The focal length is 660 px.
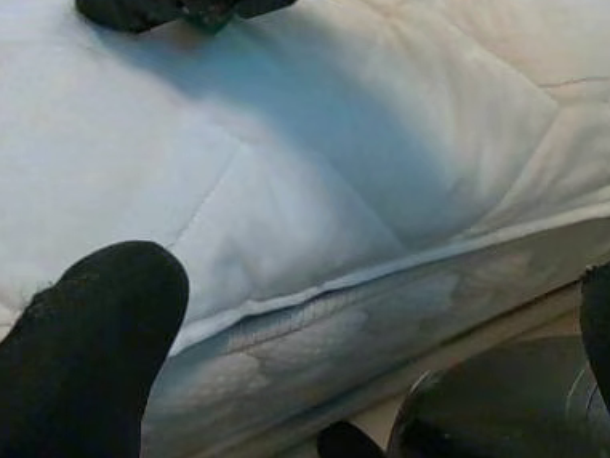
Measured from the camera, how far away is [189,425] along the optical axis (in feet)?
1.168

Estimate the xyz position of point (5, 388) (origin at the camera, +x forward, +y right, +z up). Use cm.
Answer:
(6.5, -2.9, -1.6)

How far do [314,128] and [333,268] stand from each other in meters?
0.064

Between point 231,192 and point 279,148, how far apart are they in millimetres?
30

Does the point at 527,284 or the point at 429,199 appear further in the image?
the point at 527,284

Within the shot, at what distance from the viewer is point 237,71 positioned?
0.284m

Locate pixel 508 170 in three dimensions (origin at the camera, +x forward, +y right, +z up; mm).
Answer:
(335, 104, 30)

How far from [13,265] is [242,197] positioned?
0.090m

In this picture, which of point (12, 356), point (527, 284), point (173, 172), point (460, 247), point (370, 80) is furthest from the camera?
point (527, 284)

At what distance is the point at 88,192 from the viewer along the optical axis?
0.251m

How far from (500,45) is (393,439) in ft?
1.228

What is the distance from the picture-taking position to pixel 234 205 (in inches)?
10.73

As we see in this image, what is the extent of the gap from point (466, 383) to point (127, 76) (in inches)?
12.61

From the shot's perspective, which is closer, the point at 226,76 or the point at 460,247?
the point at 226,76

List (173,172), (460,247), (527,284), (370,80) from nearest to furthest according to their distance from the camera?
1. (173,172)
2. (370,80)
3. (460,247)
4. (527,284)

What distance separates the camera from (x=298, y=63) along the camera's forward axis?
11.60 inches

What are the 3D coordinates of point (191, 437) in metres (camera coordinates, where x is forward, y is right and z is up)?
(0.387, -0.067, -0.123)

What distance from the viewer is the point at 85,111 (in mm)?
259

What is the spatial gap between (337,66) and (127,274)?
23.0 cm

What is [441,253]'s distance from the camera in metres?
0.342

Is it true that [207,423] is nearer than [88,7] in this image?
No

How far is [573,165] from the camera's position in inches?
14.02

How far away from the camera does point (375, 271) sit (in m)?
0.323
